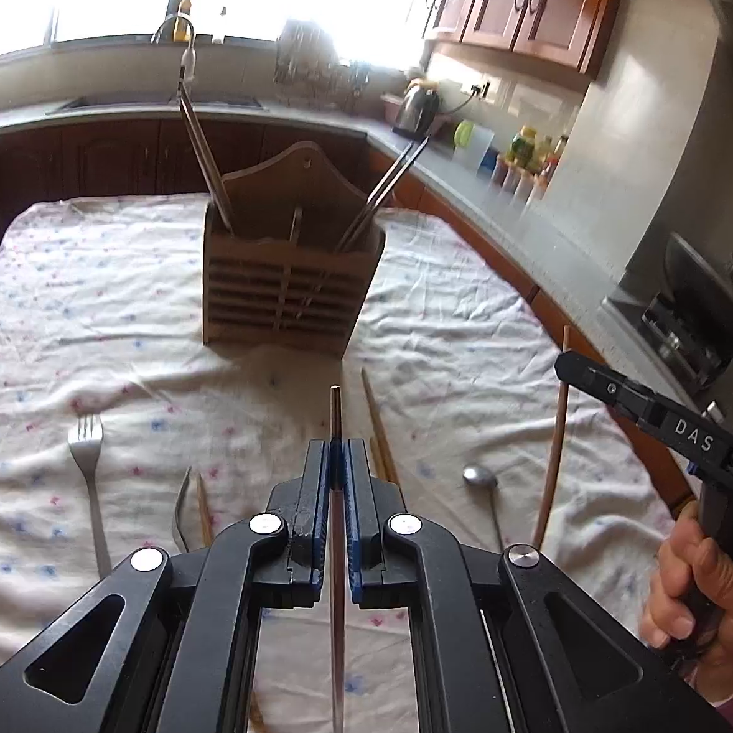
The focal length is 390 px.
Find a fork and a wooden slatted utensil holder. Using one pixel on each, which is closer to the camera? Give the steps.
Fork: at (86, 435), depth: about 24.3 cm
Wooden slatted utensil holder: at (275, 283), depth: about 32.0 cm
Compare the depths: 24.3 < 32.0
Answer: fork
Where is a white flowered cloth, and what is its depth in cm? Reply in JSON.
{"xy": [86, 312], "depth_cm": 34.1}
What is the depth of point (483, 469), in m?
0.316
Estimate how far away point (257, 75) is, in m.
1.370
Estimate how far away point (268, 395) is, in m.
0.330
